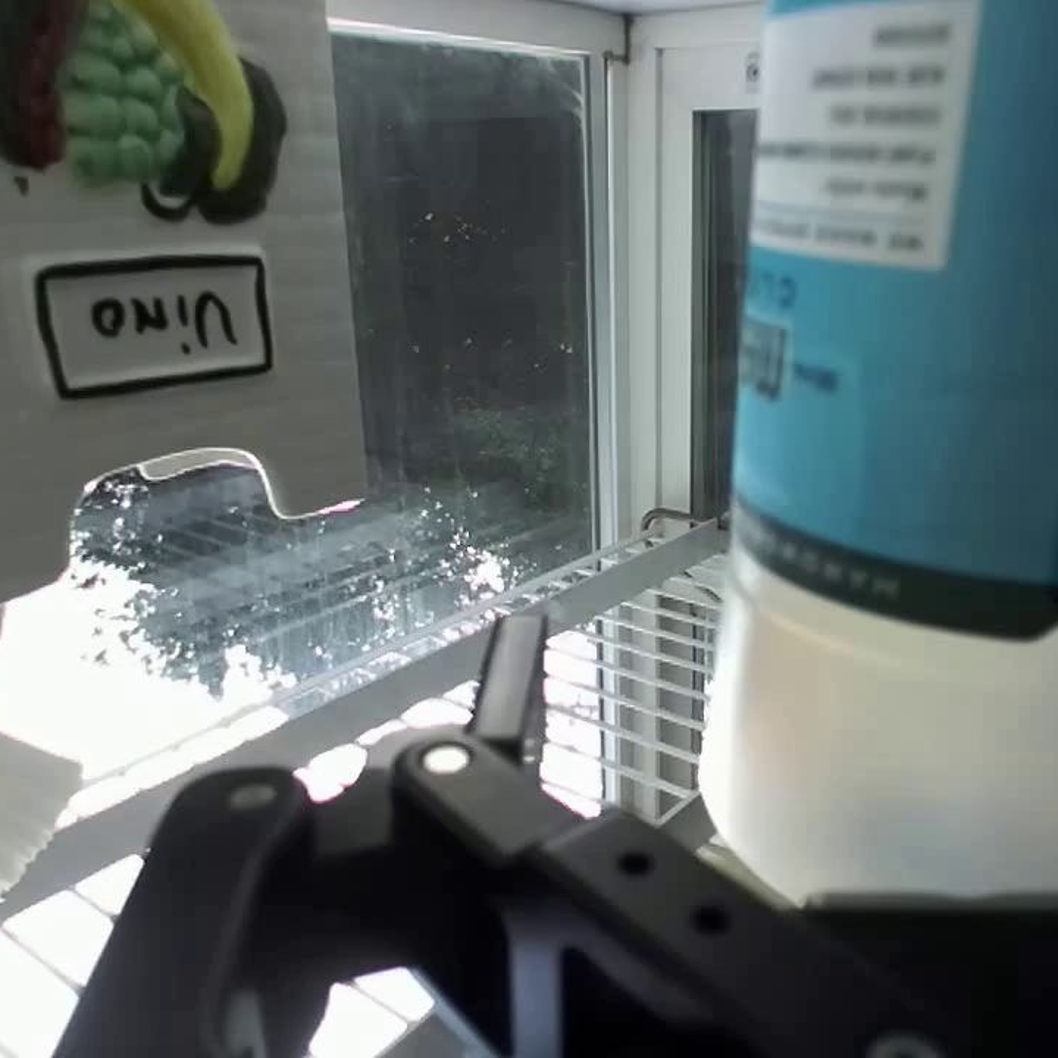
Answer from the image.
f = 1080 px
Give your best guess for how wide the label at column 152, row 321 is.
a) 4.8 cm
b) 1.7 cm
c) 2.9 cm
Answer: c) 2.9 cm
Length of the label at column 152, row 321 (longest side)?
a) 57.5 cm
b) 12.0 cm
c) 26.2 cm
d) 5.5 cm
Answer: d) 5.5 cm
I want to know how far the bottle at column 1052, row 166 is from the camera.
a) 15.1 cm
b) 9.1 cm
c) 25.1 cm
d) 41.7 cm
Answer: b) 9.1 cm
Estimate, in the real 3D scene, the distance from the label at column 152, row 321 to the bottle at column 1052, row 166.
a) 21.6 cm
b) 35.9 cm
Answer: a) 21.6 cm
